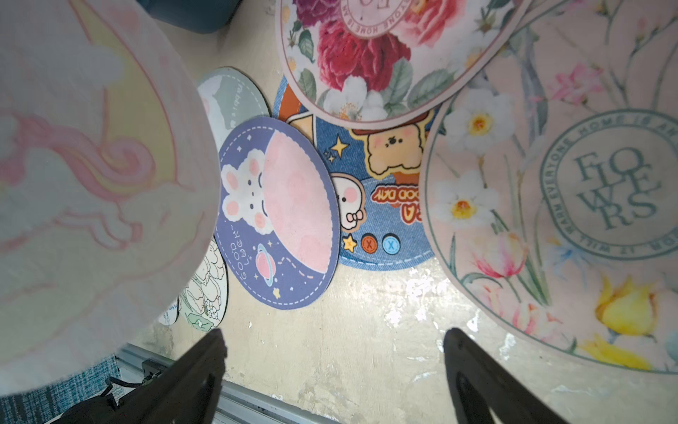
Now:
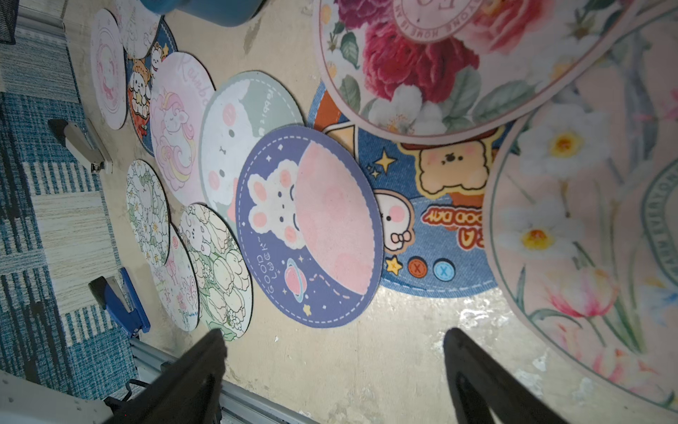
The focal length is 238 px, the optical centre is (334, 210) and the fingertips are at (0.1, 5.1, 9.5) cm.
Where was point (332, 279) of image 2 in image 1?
[298, 261]
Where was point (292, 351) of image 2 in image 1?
[264, 335]
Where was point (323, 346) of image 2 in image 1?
[292, 327]
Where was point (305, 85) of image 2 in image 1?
[270, 79]
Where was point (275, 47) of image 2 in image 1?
[244, 45]
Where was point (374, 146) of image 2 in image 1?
[330, 133]
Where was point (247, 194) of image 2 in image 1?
[221, 184]
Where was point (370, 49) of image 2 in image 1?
[323, 44]
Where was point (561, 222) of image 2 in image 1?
[481, 193]
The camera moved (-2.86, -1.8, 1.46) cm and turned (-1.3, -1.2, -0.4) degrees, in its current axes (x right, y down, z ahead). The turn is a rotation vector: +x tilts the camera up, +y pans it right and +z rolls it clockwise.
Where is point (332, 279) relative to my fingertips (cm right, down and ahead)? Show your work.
In image 1: (298, 261)
Lens distortion: small
With the camera's turn undone = (298, 261) rotated by (1.3, 1.2, 0.4) degrees = (303, 255)
Parallax in x = 303 − 332 = -29 px
Pixels from centre = 303 − 334 = -31 px
Depth = (focal length × move right − pixels from centre × move ahead) / parallax = (238 × (-2.86) − (-31) × 1.46) / (-29) = (-680.68 − (-45.26)) / (-29) = -635.42 / (-29) = 21.9 cm
Right of the camera ≈ -0.2 cm
Down from the camera ≈ 5.9 cm
From the fingertips = (right, down, depth) − fingertips = (-0.2, 5.9, 21.9) − (0.1, 5.1, 9.5) = (-0.3, 0.8, 12.4) cm
Would closing now pinch that exact spot? no
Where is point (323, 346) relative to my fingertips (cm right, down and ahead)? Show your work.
In image 1: (292, 327)
Lens distortion: small
With the camera's turn undone = (292, 327) rotated by (1.3, 1.2, 0.4) degrees = (297, 320)
Parallax in x = 297 − 323 = -26 px
Pixels from centre = 297 − 334 = -37 px
Depth = (focal length × move right − pixels from centre × move ahead) / parallax = (238 × (-2.86) − (-37) × 1.46) / (-26) = (-680.68 − (-54.02)) / (-26) = -626.66 / (-26) = 24.1 cm
Right of the camera ≈ -1.1 cm
Down from the camera ≈ 12.8 cm
From the fingertips = (right, down, depth) − fingertips = (-1.1, 12.8, 24.1) − (0.1, 5.1, 9.5) = (-1.2, 7.7, 14.6) cm
Would closing now pinch that exact spot? no
